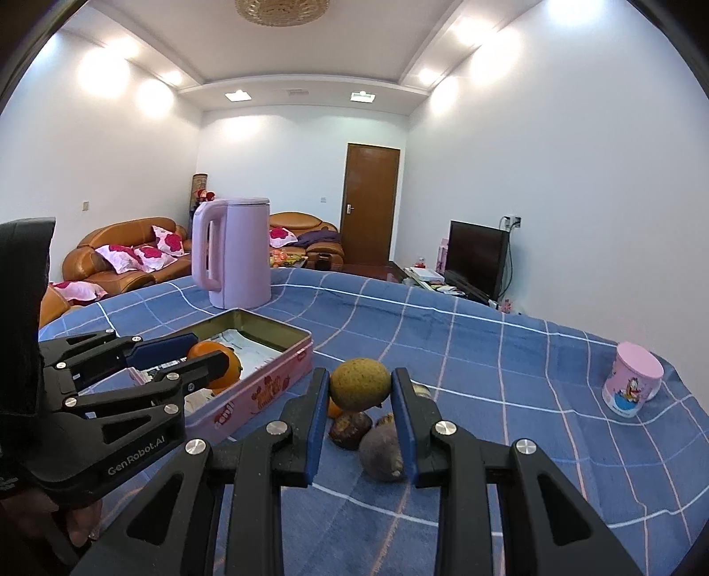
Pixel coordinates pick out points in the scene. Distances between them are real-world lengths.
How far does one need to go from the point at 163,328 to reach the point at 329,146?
4.307 m

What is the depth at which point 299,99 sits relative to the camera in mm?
3343

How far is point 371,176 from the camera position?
160.47 inches

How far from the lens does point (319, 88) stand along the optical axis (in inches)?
116.32

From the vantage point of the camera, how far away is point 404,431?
83 millimetres

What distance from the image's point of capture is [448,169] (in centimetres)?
245.0

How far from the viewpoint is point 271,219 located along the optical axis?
3.698 metres

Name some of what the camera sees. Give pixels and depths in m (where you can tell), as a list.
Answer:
- yellow-green round fruit (360,383): 0.108 m
- pink cartoon cup (633,380)

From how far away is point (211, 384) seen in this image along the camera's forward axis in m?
0.160

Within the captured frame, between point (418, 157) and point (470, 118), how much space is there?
1.470m

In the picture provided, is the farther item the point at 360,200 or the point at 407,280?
the point at 360,200

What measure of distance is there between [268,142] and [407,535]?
473.8cm

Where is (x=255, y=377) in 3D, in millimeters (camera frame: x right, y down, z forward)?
(-98, 69, 240)

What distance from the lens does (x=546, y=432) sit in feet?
0.746

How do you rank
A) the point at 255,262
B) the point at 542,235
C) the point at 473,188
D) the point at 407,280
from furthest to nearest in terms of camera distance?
the point at 407,280 → the point at 473,188 → the point at 542,235 → the point at 255,262

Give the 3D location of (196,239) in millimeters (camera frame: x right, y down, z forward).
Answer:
(-275, -111, 395)

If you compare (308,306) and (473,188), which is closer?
(308,306)

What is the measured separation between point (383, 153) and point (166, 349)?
15.118ft
